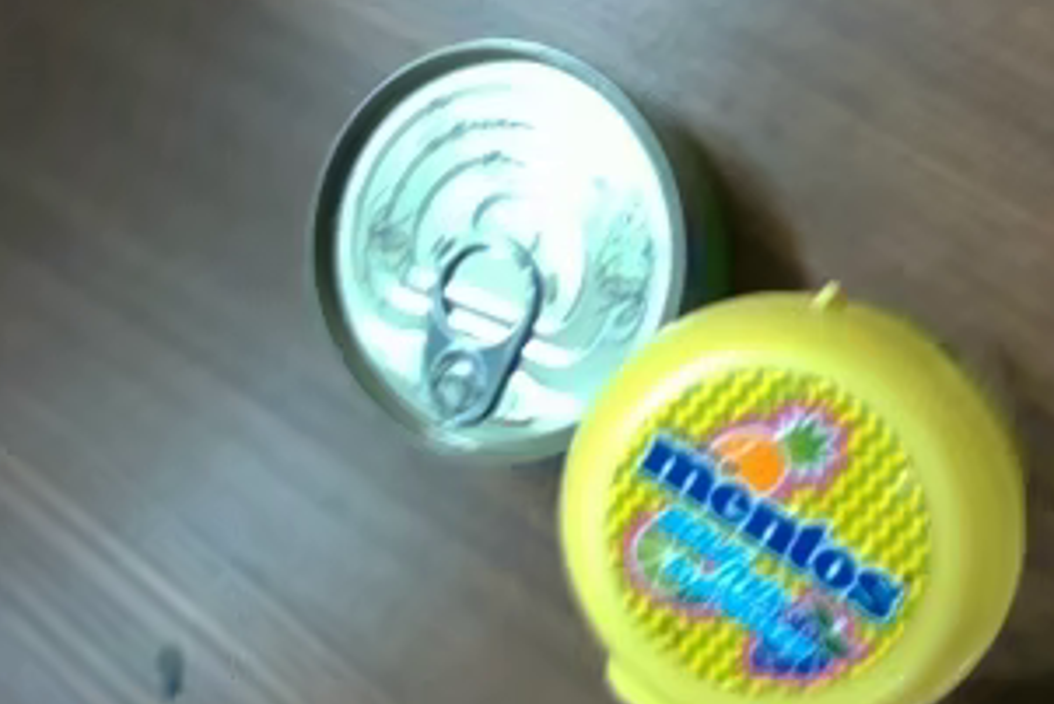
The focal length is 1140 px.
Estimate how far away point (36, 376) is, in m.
0.28
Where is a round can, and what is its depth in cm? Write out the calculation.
Pixel: (512, 243)
Endpoints: (357, 381), (632, 106)
Size in the image = √((632 − 357)² + (381 − 106)²) = 389 px
Actual size ≈ 7.4 cm
Distance = focal length × actual size / size in the image = 1140 × 7.4 / 389 = 21.7 cm
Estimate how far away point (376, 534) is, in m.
0.26
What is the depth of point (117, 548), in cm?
28.3
